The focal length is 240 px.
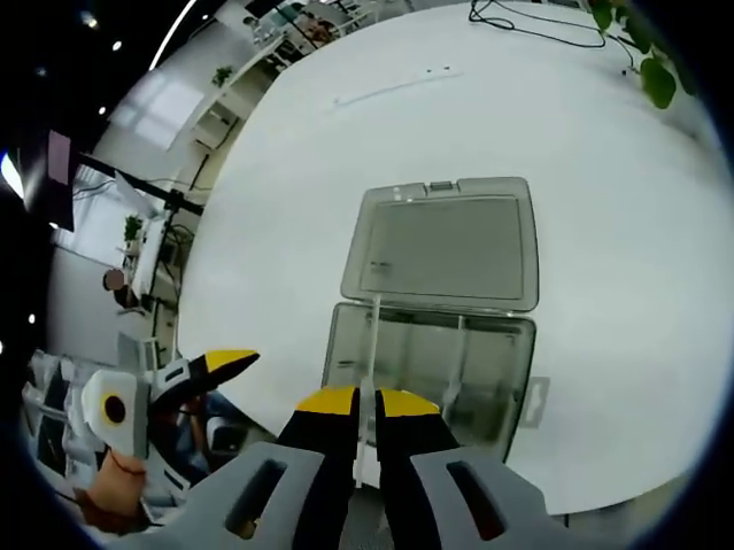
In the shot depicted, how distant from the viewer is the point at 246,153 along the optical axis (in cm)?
55.8

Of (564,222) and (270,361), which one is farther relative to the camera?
(270,361)

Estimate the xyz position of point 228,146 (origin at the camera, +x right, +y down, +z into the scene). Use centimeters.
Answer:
(-226.9, -212.0, 309.9)

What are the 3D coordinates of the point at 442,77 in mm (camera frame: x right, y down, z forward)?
(121, -320, 281)

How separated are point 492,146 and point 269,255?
0.337 metres

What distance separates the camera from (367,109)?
34.0 cm

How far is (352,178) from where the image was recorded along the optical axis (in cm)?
30.4

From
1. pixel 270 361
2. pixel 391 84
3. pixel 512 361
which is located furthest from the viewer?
pixel 391 84

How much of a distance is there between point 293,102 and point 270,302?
54.5 centimetres

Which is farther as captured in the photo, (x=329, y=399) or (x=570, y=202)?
(x=570, y=202)

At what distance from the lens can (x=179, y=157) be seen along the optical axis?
3.191 meters

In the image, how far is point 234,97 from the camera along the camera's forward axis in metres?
2.390

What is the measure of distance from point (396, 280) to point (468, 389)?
112mm

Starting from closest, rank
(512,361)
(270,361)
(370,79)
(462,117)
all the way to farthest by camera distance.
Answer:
(512,361)
(462,117)
(270,361)
(370,79)

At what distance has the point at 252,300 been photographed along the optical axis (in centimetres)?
34.6

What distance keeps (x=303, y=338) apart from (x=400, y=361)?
0.405 ft

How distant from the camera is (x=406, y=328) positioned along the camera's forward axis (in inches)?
8.47

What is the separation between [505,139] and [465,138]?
4.9cm

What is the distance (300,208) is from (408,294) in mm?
230

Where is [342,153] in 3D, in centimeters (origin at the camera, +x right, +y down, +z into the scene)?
(-3.6, -18.3, 33.2)

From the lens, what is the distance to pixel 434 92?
27.9cm

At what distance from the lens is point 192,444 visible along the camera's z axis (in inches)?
22.07

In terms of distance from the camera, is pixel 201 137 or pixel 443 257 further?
pixel 201 137
